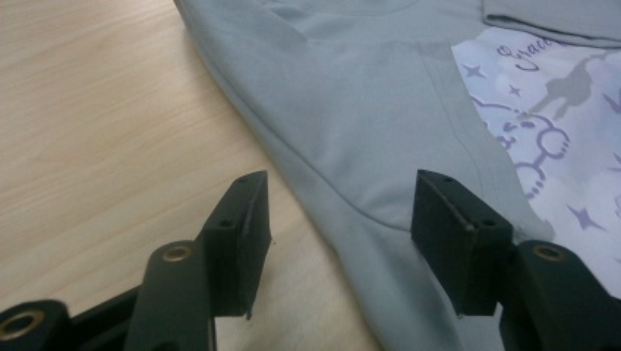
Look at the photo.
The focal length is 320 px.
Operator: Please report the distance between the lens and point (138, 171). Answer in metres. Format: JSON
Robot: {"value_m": 0.139}
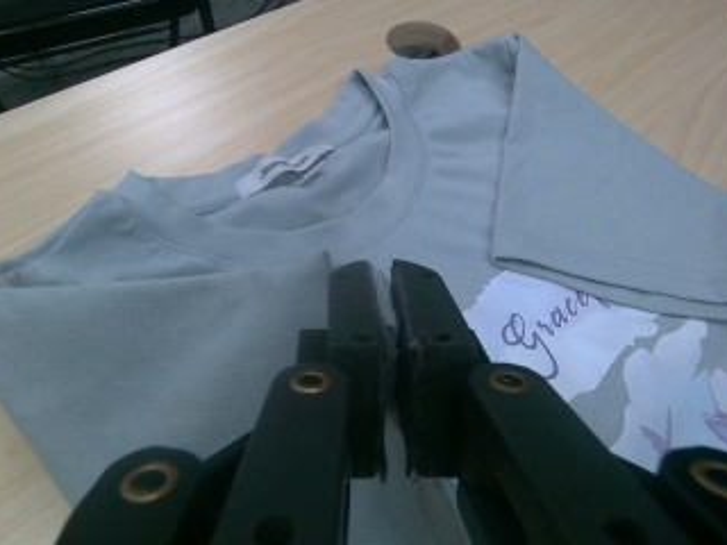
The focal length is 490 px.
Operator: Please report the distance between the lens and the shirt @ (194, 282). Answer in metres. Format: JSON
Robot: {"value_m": 0.190}
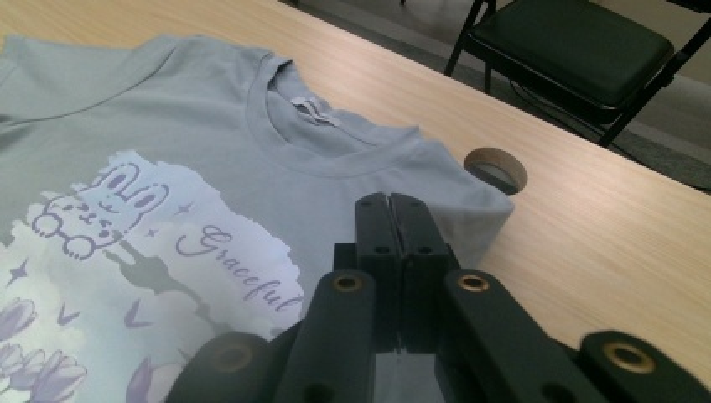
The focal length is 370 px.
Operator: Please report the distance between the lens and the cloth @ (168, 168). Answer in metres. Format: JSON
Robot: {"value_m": 0.268}
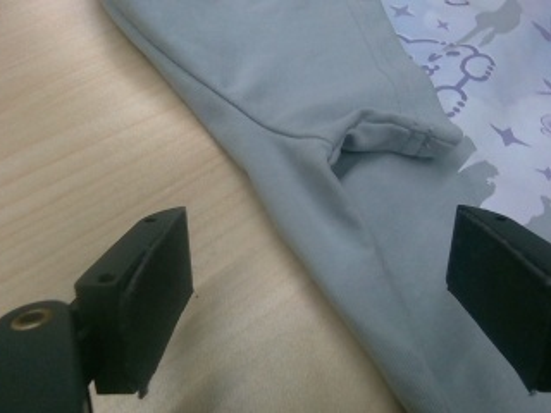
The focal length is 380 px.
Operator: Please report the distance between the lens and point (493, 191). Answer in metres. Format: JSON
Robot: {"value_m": 0.138}
